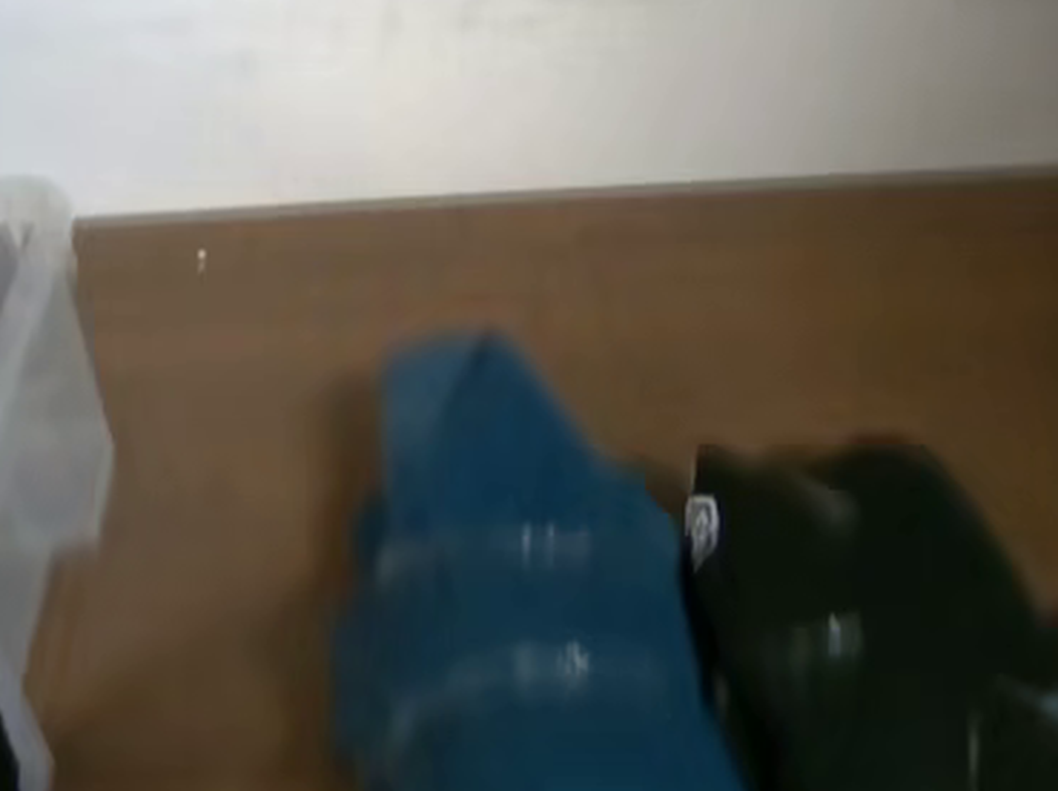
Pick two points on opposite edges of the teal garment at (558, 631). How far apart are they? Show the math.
Physical size ≈ 12.4 cm
Edge pixels: (336, 631), (686, 631)
Size in the image = 686 − 336 = 350 px
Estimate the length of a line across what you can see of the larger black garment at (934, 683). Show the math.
Physical size ≈ 11.4 cm
Edge pixels: (720, 691), (1053, 680)
Size in the image = √((1053 − 720)² + (691 − 680)²) = 333 px
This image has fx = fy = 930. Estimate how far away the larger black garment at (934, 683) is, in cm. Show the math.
Depth = focal length × physical size / size in the image = 930 × 11.4 / 333 = 31.8 cm
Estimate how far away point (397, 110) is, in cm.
57.8
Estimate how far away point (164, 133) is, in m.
0.580
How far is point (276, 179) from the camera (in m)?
0.608
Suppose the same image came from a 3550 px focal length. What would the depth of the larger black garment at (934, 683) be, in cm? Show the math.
Depth = focal length × physical size / size in the image = 3550 × 11.4 / 333 = 121.5 cm
